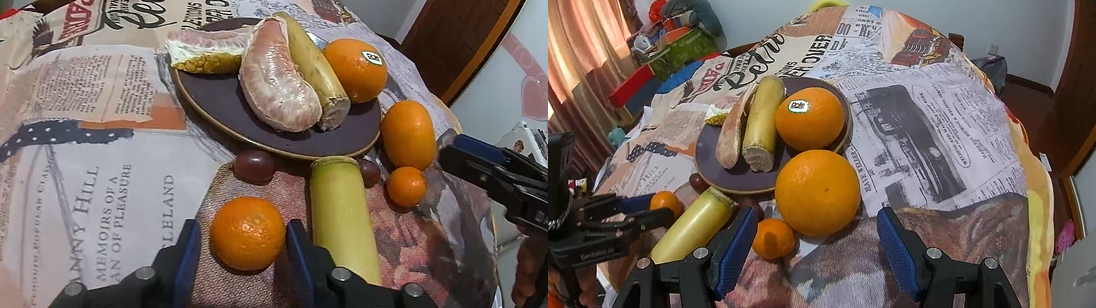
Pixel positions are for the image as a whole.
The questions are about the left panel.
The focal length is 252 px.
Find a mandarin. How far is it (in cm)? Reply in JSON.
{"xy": [248, 233], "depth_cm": 10.5}
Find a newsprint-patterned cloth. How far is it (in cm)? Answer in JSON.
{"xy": [53, 152], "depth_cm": 12.2}
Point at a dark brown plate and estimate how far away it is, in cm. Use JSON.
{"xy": [227, 99], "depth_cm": 18.7}
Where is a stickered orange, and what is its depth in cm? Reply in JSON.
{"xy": [356, 69], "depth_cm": 18.1}
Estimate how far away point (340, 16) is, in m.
0.397
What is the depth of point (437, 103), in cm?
32.8
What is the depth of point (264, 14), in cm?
33.9
